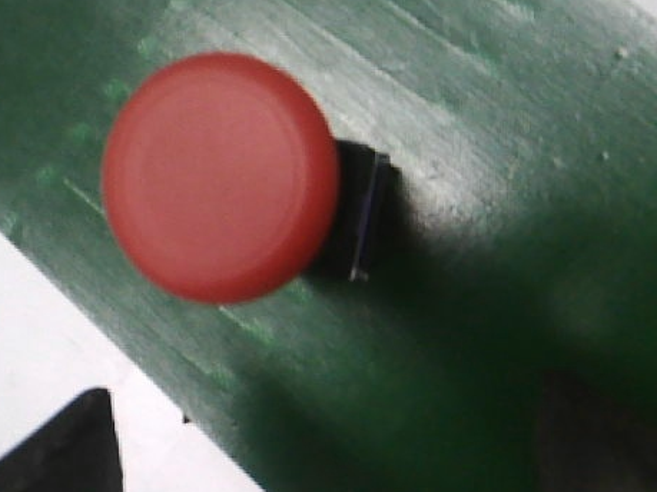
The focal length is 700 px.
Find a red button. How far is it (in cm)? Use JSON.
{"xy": [221, 159], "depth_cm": 9.5}
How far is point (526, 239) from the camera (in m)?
0.169
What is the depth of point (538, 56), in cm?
17.0
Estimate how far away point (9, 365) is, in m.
0.272
